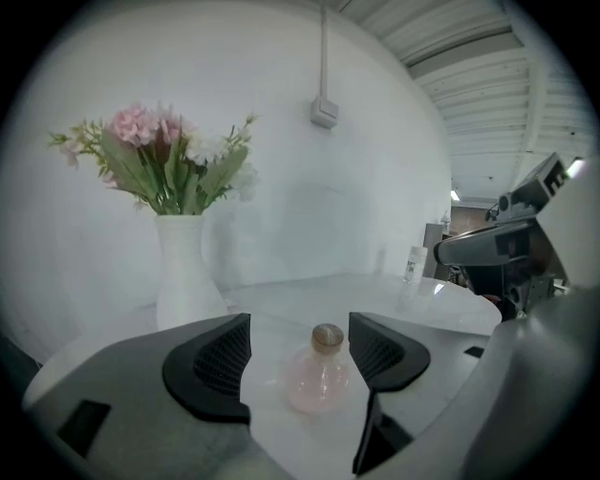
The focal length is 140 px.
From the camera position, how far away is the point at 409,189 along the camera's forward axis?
725 millimetres

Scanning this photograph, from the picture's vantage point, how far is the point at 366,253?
2.029 ft

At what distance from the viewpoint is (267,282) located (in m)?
0.44

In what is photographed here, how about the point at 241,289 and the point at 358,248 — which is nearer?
the point at 241,289

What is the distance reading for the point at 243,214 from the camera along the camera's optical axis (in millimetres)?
376

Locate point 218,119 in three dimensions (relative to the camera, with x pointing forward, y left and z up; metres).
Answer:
(0.297, 0.225, 0.334)

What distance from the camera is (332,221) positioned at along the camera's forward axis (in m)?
0.51

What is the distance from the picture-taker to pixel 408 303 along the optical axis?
0.34 meters

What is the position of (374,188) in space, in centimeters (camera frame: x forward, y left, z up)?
(58.0, -32.8, 22.8)

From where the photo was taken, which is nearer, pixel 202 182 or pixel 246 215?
pixel 202 182

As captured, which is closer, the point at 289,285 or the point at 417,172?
the point at 289,285

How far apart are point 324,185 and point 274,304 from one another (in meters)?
0.40

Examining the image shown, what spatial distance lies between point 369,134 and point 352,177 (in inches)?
10.07

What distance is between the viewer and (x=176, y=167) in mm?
104

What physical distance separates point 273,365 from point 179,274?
7.00 inches

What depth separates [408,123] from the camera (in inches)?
26.17

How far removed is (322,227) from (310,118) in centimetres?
38.0

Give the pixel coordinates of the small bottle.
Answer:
(320,377)
